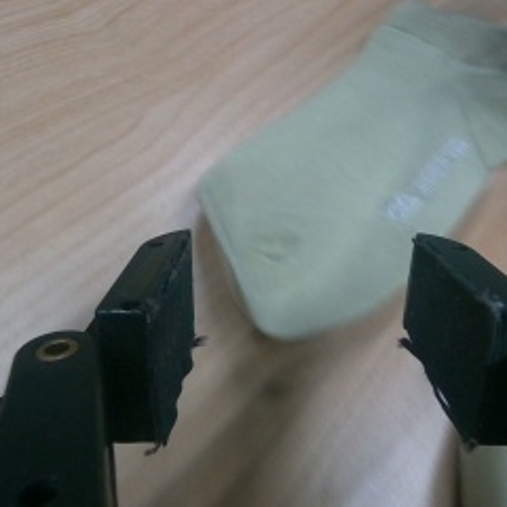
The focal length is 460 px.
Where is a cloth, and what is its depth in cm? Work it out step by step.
Pixel: (360, 174)
Edge pixels: (322, 92), (444, 233)
Size in pixels = √((444 - 322)² + (233 - 92)²) = 186 px
Actual size ≈ 7.5 cm
Depth = focal length × actual size / size in pixels = 460 × 7.5 / 186 = 18.5 cm
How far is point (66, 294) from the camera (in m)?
0.135
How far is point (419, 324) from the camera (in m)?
0.094
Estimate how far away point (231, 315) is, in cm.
13.9
